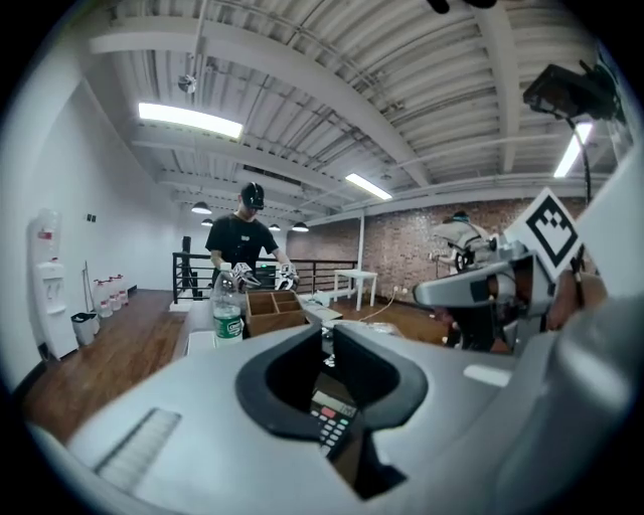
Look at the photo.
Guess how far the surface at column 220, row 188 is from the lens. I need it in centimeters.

around 354.3 centimeters

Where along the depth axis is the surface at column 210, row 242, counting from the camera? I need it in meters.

around 0.938 meters

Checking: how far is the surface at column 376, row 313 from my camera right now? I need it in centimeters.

around 284.4 centimeters

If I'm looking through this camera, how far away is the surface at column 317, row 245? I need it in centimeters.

around 599.1 centimeters

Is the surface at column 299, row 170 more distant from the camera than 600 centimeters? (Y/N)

N

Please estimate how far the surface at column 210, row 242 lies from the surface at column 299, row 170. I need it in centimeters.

around 262.3 centimeters

